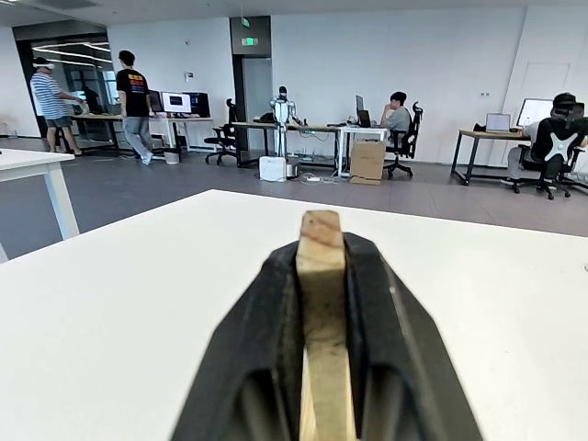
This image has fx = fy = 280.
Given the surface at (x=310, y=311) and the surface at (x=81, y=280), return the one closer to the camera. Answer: surface at (x=310, y=311)
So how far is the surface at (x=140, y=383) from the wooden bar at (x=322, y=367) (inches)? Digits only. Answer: 6
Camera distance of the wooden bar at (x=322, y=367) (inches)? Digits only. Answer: 3
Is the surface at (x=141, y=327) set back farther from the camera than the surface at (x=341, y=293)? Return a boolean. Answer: true
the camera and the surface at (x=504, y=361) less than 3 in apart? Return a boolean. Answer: false
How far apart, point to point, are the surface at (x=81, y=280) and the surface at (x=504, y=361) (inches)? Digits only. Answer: 15
